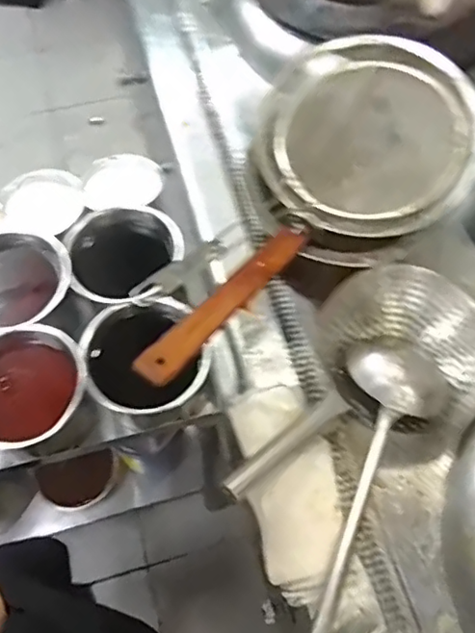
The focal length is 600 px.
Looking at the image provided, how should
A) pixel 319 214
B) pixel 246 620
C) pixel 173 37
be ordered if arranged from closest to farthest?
pixel 319 214 < pixel 173 37 < pixel 246 620

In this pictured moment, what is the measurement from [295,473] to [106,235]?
0.58 m

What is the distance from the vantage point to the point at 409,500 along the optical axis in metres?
0.84

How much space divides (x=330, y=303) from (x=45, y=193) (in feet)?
1.47

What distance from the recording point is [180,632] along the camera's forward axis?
148.0 cm

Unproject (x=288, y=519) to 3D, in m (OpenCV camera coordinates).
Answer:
(0.063, 0.252, 0.759)

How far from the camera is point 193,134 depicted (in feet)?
3.45

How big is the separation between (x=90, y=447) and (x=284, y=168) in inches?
18.30

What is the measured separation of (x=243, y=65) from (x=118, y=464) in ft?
2.94

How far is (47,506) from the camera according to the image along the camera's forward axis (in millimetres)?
1297

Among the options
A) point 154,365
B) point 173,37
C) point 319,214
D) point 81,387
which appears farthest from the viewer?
point 173,37

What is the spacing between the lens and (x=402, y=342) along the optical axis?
2.726 feet

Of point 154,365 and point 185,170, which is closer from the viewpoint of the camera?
point 154,365

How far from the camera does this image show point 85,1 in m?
2.42

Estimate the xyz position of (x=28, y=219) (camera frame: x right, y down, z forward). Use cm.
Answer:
(-30.7, -14.2, 87.2)

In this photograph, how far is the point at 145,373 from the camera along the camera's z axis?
62.5 cm

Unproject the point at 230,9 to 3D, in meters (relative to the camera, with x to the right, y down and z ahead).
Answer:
(-0.015, -0.659, 1.285)

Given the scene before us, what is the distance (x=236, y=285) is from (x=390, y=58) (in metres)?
0.43

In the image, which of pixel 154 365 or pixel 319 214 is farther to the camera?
pixel 319 214

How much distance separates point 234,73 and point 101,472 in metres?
0.90

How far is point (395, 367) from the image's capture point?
0.83 metres

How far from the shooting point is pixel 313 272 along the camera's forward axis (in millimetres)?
1012
